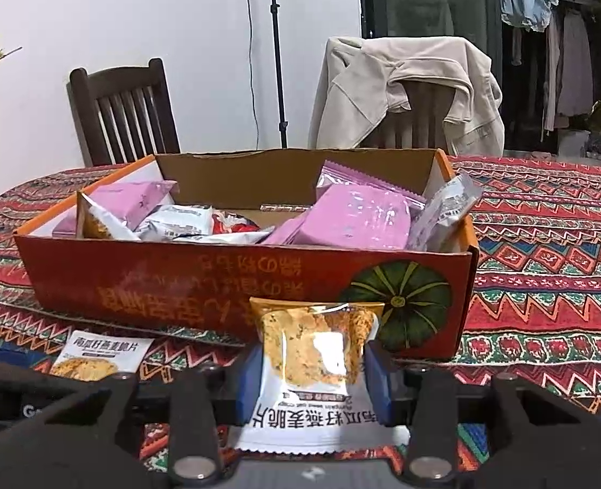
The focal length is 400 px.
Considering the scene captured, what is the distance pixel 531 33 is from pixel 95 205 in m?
3.228

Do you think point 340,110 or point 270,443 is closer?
point 270,443

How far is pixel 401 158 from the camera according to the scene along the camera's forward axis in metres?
0.384

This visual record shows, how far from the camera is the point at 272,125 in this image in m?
1.824

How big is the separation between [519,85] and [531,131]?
1.321ft

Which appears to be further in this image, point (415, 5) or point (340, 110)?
point (415, 5)

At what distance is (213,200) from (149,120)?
0.808 meters

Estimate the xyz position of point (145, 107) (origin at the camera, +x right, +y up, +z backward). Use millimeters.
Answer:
(-463, 409, -1085)

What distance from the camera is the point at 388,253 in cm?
19.0

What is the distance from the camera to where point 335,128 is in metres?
1.119

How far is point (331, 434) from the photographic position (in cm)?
11.5

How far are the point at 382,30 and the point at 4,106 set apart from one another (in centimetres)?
165.6

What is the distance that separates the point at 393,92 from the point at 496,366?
3.345 feet

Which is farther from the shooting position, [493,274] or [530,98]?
[530,98]

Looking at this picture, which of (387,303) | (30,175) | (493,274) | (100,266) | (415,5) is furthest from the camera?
(415,5)

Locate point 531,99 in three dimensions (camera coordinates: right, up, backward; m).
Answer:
(1.794, 1.151, -2.623)

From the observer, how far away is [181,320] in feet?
0.807

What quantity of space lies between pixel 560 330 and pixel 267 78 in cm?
174.3

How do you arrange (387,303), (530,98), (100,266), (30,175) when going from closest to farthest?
(387,303)
(100,266)
(30,175)
(530,98)

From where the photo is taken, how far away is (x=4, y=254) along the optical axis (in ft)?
1.313

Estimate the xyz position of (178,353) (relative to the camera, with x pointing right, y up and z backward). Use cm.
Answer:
(-7.6, -6.7, -23.5)

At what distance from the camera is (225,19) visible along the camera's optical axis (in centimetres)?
148.3

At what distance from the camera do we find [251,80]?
1.717 metres
